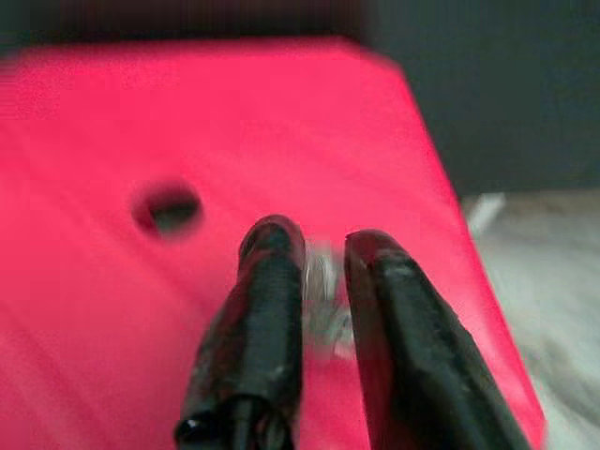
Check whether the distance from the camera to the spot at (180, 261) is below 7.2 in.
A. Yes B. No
A. Yes
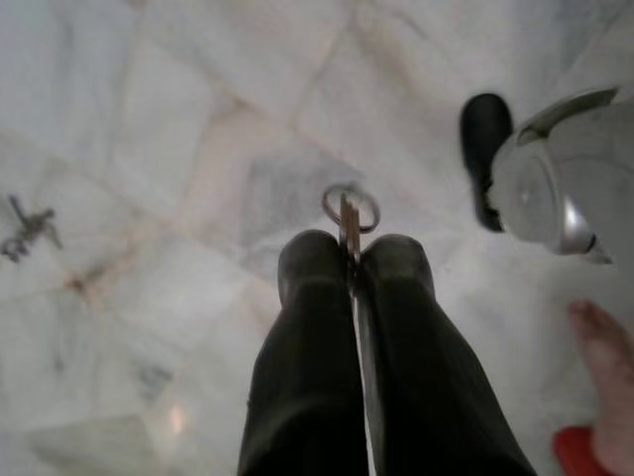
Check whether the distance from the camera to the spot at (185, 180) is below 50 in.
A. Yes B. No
A. Yes
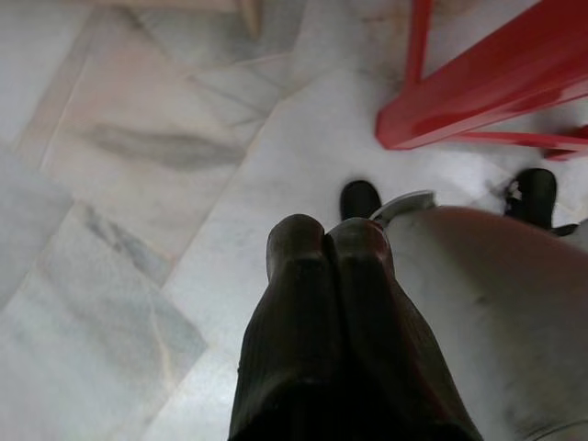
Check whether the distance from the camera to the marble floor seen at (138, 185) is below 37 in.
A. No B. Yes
B. Yes
